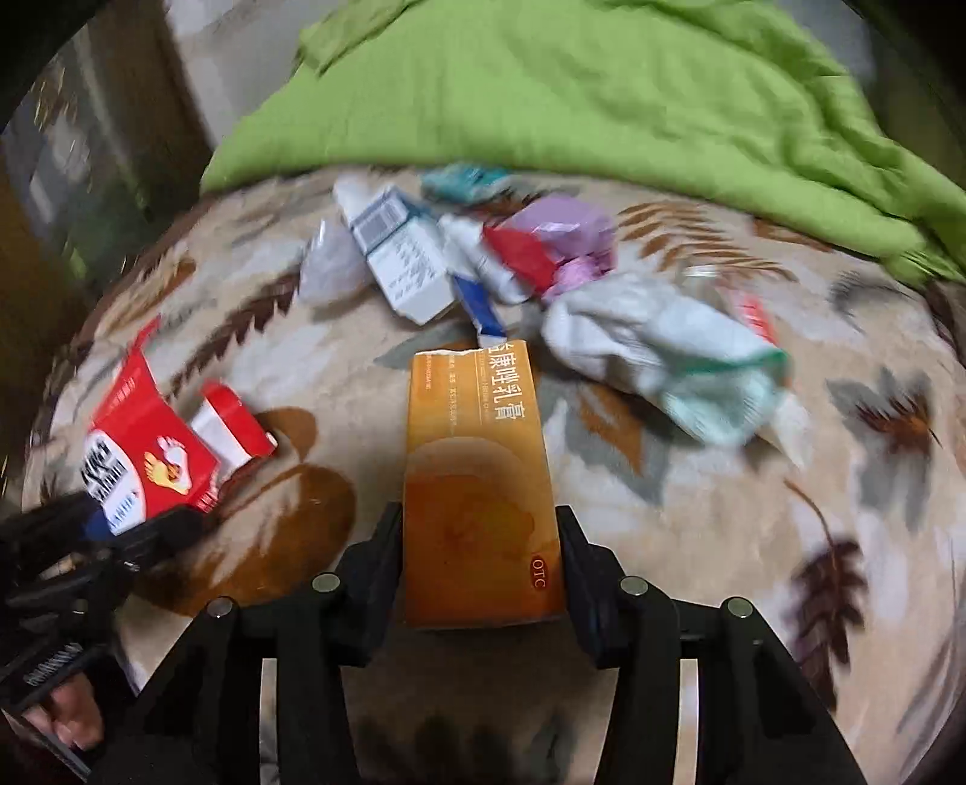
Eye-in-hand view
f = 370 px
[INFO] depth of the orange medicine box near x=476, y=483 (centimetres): 10.2
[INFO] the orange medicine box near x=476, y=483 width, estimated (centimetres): 4.2
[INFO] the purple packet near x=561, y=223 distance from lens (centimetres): 17.2
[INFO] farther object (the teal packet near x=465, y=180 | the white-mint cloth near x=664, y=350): teal packet
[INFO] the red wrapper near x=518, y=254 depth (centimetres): 18.0
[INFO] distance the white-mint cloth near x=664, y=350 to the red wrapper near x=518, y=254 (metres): 0.094
